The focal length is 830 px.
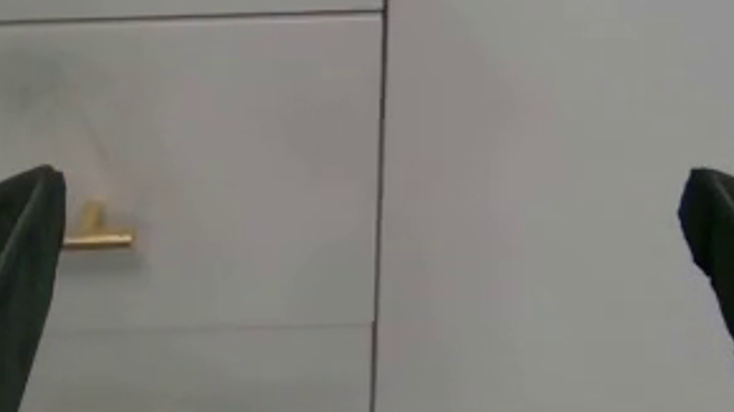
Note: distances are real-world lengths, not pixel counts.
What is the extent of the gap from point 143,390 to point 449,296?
235 millimetres

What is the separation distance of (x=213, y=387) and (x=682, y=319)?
33.6 cm

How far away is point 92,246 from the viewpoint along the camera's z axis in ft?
1.465

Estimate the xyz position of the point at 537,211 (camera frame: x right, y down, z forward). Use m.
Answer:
(0.099, 0.003, 0.492)

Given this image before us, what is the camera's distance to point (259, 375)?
592 millimetres

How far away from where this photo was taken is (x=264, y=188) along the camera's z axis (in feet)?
1.499

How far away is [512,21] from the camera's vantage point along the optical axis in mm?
396

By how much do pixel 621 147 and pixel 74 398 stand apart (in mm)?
416

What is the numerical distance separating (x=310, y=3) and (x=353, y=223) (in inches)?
5.87

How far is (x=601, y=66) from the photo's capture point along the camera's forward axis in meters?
0.419

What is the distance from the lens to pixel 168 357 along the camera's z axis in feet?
1.859

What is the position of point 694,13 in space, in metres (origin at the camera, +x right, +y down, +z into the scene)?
(0.155, -0.092, 0.401)

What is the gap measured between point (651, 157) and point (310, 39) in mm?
208

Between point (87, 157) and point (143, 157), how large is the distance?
29 millimetres

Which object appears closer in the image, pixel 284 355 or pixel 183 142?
pixel 183 142

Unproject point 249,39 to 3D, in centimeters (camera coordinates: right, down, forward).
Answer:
(-5.6, -7.9, 38.7)

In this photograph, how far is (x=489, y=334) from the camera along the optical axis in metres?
0.580

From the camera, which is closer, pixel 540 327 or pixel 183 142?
pixel 183 142

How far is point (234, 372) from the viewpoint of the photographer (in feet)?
1.924

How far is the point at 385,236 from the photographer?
1.627 feet
